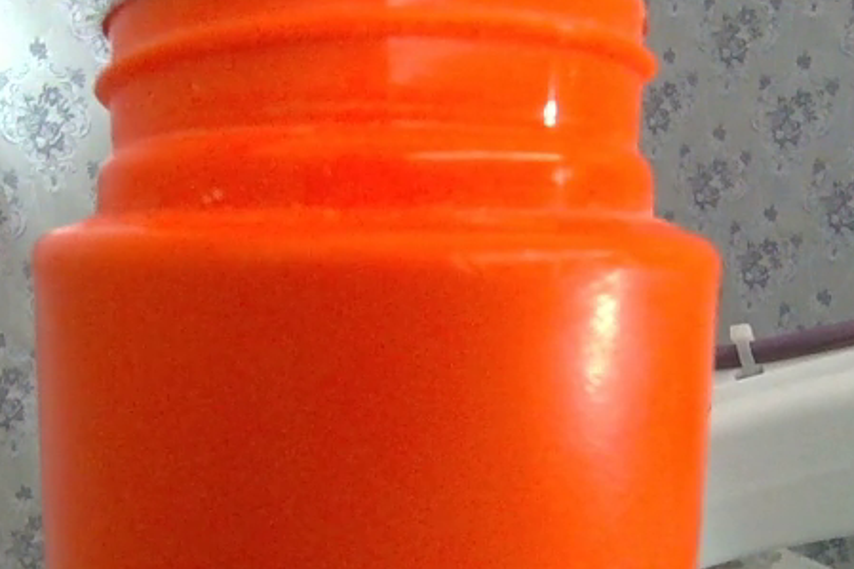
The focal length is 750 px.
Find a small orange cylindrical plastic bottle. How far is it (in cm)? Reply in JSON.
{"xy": [377, 324], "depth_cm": 4.6}
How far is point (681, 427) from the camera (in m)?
0.054
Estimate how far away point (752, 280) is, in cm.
68.9
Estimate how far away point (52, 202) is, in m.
0.537
